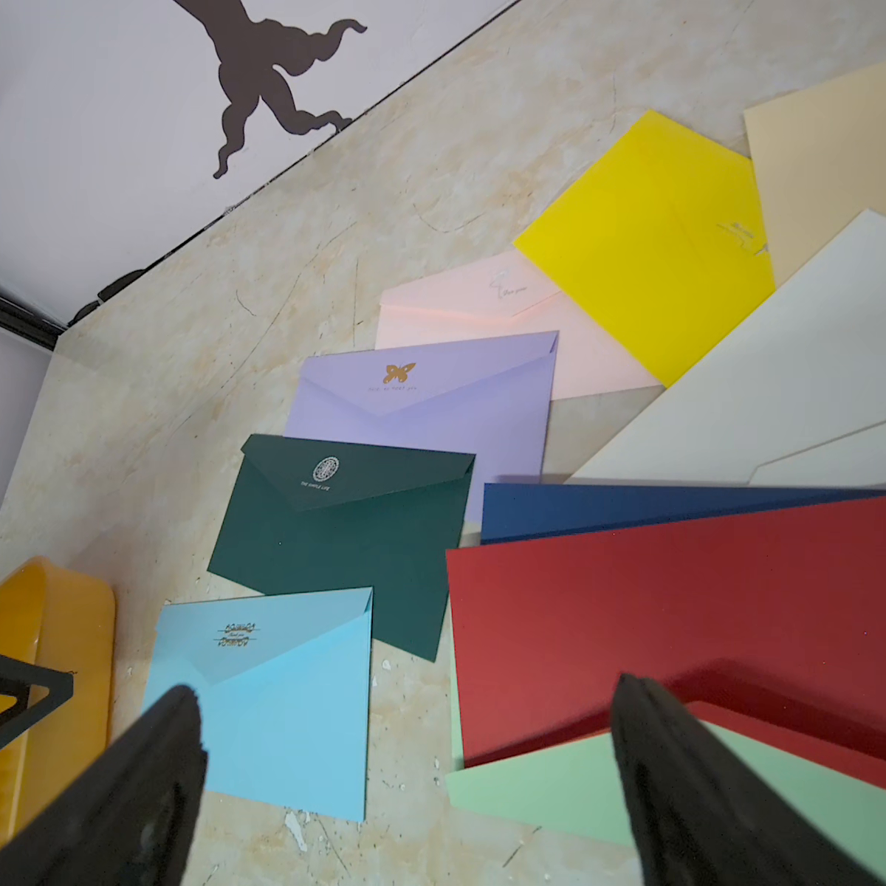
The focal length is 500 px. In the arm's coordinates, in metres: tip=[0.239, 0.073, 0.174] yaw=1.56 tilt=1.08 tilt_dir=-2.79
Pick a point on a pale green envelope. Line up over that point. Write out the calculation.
Pale green envelope: pixel (557, 788)
Where the gripper would land: (622, 715)
Gap right in the image ≈ -0.030 m
Gap up in the image ≈ -0.026 m
Image right, in the arm's axes = (cos(yaw), sin(yaw)) = (cos(1.56), sin(1.56)) = (0.011, 1.000)
Image up, in the arm's axes = (-sin(yaw), cos(yaw)) = (-1.000, 0.011)
Move = gap right × image right + gap up × image up = -0.030 × (0.011, 1.000) + (-0.026) × (-1.000, 0.011) = (0.026, -0.030) m
New position = tip + move = (0.239, 0.073) + (0.026, -0.030) = (0.265, 0.043) m
Distance to move = √(0.026² + (-0.030)²) = 0.040 m
Already lined up (within 0.02 m)? 0.040 ≥ 0.02, so no
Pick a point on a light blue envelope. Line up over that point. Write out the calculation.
Light blue envelope: pixel (272, 659)
Where the gripper would land: (622, 715)
Gap right in the image ≈ -0.221 m
Gap up in the image ≈ 0.031 m
Image right, in the arm's axes = (cos(yaw), sin(yaw)) = (cos(1.56), sin(1.56)) = (0.011, 1.000)
Image up, in the arm's axes = (-sin(yaw), cos(yaw)) = (-1.000, 0.011)
Move = gap right × image right + gap up × image up = -0.221 × (0.011, 1.000) + 0.031 × (-1.000, 0.011) = (-0.033, -0.221) m
New position = tip + move = (0.239, 0.073) + (-0.033, -0.221) = (0.206, -0.148) m
Distance to move = √((-0.033)² + (-0.221)²) = 0.223 m
Already lined up (within 0.02 m)? 0.223 ≥ 0.02, so no
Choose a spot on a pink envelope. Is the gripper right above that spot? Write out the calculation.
Pink envelope: pixel (493, 297)
Where the gripper would land: (622, 715)
Gap right in the image ≈ -0.039 m
Gap up in the image ≈ 0.236 m
Image right, in the arm's axes = (cos(yaw), sin(yaw)) = (cos(1.56), sin(1.56)) = (0.011, 1.000)
Image up, in the arm's axes = (-sin(yaw), cos(yaw)) = (-1.000, 0.011)
Move = gap right × image right + gap up × image up = -0.039 × (0.011, 1.000) + 0.236 × (-1.000, 0.011) = (-0.236, -0.036) m
New position = tip + move = (0.239, 0.073) + (-0.236, -0.036) = (0.003, 0.037) m
Distance to move = √((-0.236)² + (-0.036)²) = 0.239 m
Lined up (within 0.02 m)? 0.239 ≥ 0.02, so no
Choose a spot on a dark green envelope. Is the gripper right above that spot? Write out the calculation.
Dark green envelope: pixel (340, 514)
Where the gripper would land: (622, 715)
Gap right in the image ≈ -0.167 m
Gap up in the image ≈ 0.115 m
Image right, in the arm's axes = (cos(yaw), sin(yaw)) = (cos(1.56), sin(1.56)) = (0.011, 1.000)
Image up, in the arm's axes = (-sin(yaw), cos(yaw)) = (-1.000, 0.011)
Move = gap right × image right + gap up × image up = -0.167 × (0.011, 1.000) + 0.115 × (-1.000, 0.011) = (-0.117, -0.166) m
New position = tip + move = (0.239, 0.073) + (-0.117, -0.166) = (0.122, -0.093) m
Distance to move = √((-0.117)² + (-0.166)²) = 0.203 m
Lined up (within 0.02 m)? 0.203 ≥ 0.02, so no
